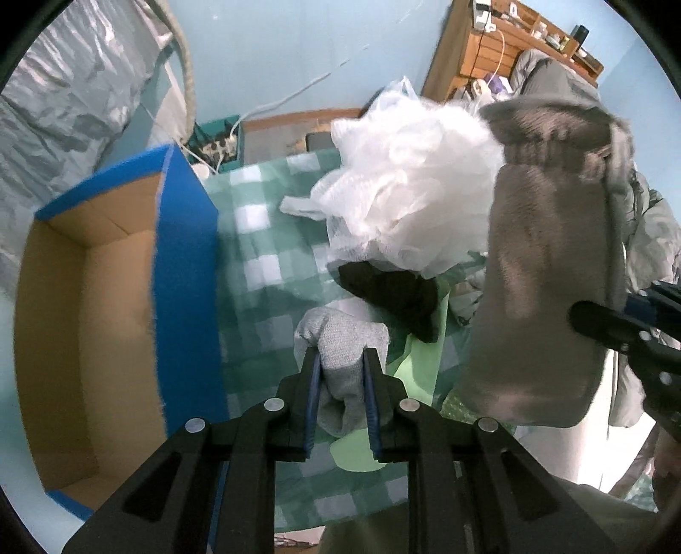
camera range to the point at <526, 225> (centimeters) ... 9.6
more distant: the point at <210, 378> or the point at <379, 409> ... point at <210, 378>
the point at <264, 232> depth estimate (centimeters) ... 24.2
